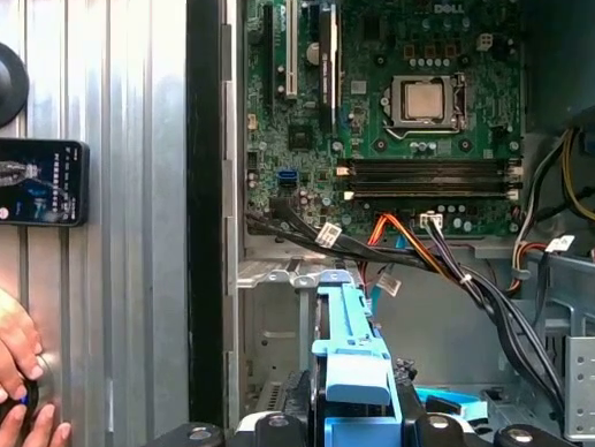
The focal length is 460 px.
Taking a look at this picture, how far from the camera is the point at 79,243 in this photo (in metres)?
0.438

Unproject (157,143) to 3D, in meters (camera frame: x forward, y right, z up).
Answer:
(0.429, -0.130, 0.075)

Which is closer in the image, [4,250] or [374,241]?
[374,241]

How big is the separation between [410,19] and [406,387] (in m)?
0.351

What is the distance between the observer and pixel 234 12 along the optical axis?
0.841 ft

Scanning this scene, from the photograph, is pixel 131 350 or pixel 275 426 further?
pixel 131 350

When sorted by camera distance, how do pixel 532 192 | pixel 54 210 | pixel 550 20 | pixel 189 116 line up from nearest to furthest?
1. pixel 189 116
2. pixel 550 20
3. pixel 532 192
4. pixel 54 210

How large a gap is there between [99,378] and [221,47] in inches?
13.52

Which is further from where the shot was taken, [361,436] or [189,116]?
[189,116]

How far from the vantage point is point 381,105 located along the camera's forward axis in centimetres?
39.6

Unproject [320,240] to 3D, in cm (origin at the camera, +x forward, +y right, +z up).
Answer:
(33.9, 1.7, -1.2)

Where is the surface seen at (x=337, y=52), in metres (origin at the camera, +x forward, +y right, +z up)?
(0.329, 0.030, 0.125)

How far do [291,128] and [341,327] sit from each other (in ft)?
0.899

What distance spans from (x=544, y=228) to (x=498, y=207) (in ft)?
0.169

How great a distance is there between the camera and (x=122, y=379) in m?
0.443

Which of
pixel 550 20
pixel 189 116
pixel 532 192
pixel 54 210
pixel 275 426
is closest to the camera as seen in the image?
pixel 275 426

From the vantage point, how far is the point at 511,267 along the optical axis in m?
0.402

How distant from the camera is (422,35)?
0.392 metres

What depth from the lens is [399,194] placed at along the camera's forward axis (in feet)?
1.270

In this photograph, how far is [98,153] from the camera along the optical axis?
0.433 m

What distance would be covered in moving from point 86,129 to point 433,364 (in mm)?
392

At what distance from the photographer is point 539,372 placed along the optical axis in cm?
29.3

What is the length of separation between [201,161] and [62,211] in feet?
0.778
